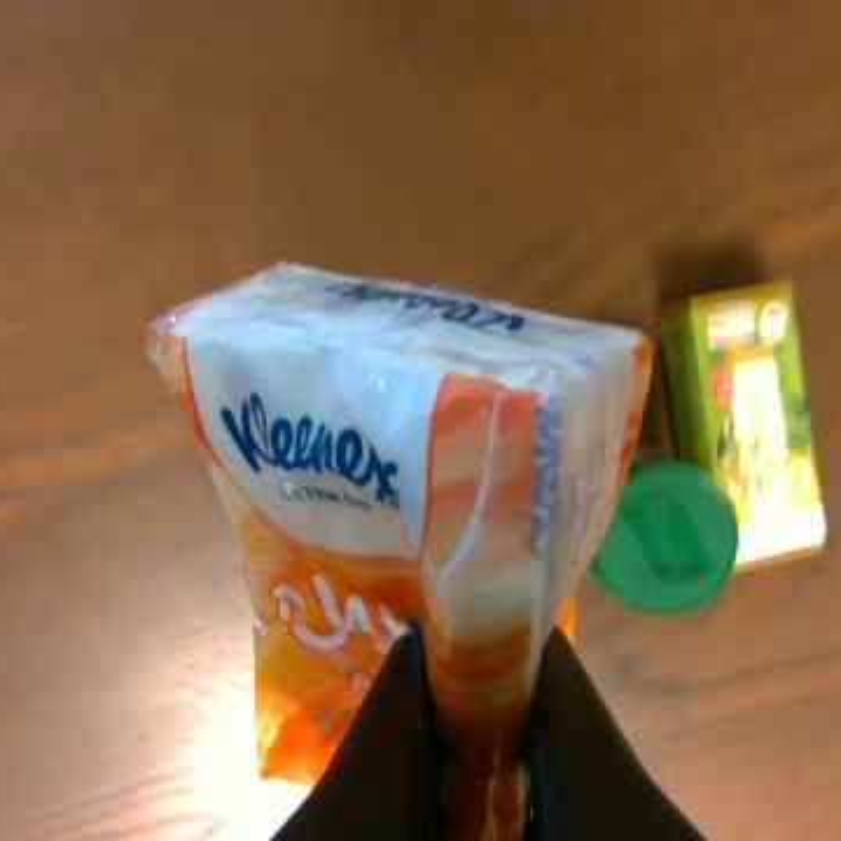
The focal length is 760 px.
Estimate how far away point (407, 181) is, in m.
0.378
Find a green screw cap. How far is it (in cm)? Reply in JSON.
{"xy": [664, 564], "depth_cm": 33.1}
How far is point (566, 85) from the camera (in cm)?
38.6
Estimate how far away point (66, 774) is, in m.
0.375
